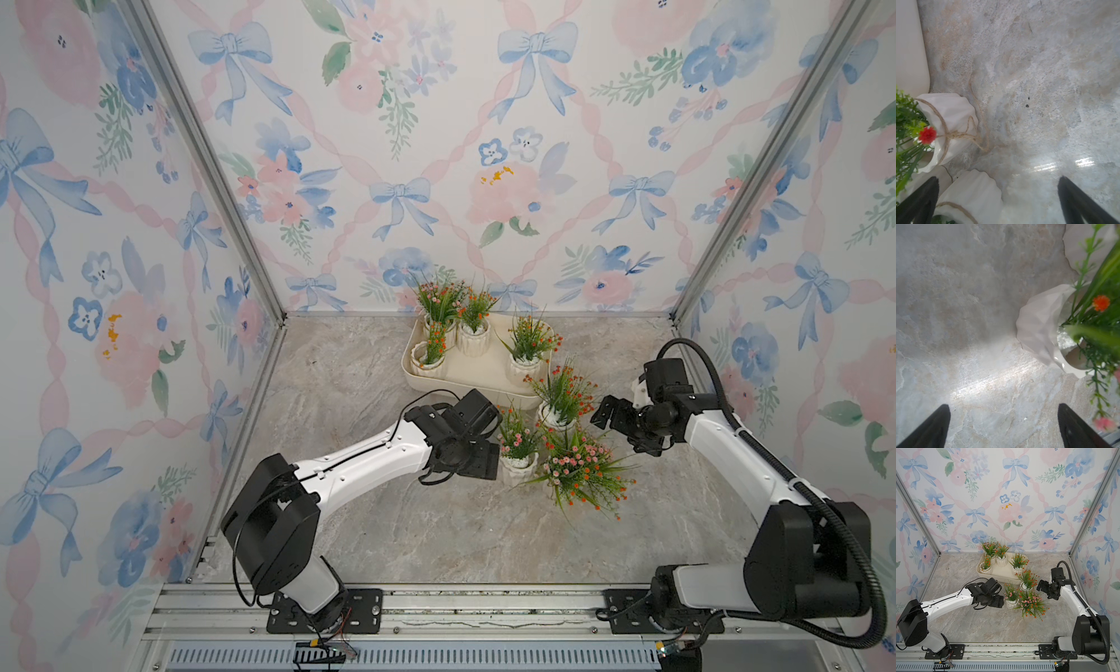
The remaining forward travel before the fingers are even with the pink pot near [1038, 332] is 0.053 meters.
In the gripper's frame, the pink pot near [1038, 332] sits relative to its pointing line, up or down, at 0.035 meters up.
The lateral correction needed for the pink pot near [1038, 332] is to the right.
